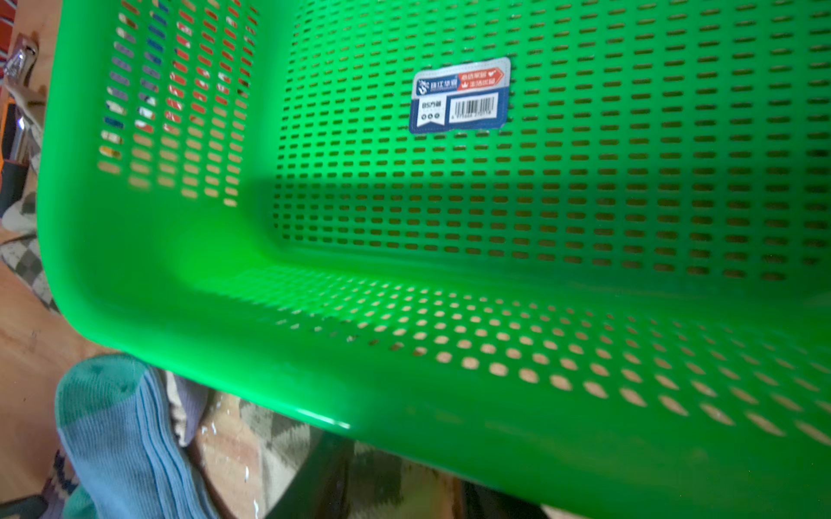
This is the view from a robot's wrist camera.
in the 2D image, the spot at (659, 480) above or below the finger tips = Below
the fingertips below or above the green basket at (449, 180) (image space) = Below
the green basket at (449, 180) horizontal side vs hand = Right
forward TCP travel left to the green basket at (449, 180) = 10.1 cm
